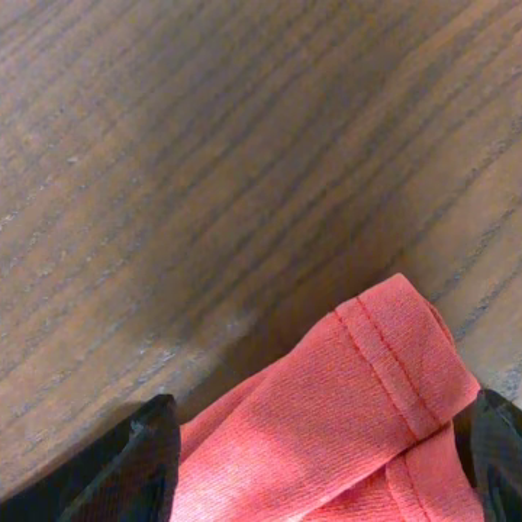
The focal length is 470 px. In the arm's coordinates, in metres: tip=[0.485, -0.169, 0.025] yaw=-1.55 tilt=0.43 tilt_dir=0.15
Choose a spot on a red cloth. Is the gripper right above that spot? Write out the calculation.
Red cloth: at (321, 444)
Spot straight below the gripper: (324, 412)
Error right in the picture ≈ -0.001 m
Error up in the picture ≈ -0.008 m
Picture right, in the arm's axes = (cos(yaw), sin(yaw)) = (cos(-1.55), sin(-1.55)) = (0.021, -1.000)
Picture up, in the arm's axes = (-sin(yaw), cos(yaw)) = (1.000, 0.021)
Move = error right * picture right + error up * picture up = -0.001 * (0.021, -1.000) + (-0.008) * (1.000, 0.021) = (-0.008, 0.001) m
New position = tip + move = (0.485, -0.169) + (-0.008, 0.001) = (0.477, -0.168) m
Distance to move = sqrt((-0.008)^2 + 0.001^2) = 0.008 m
Lined up (within 0.02 m)? 0.008 < 0.02, so yes
